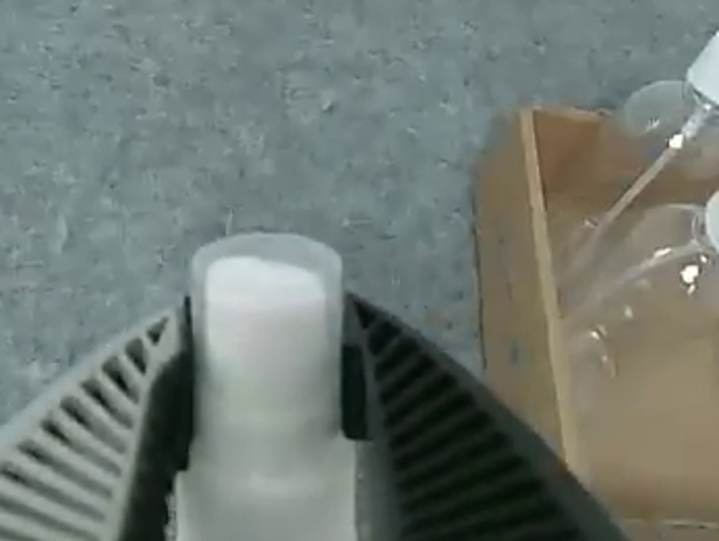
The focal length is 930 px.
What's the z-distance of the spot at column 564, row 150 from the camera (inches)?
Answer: About 16.3 in
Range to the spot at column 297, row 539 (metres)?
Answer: About 0.136 m
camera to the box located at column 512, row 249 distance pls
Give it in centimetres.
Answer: About 37.3 cm
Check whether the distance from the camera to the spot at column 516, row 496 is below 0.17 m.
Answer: Yes
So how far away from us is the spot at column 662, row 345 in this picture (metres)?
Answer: About 0.396 m
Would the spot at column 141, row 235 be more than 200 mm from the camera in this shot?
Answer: Yes
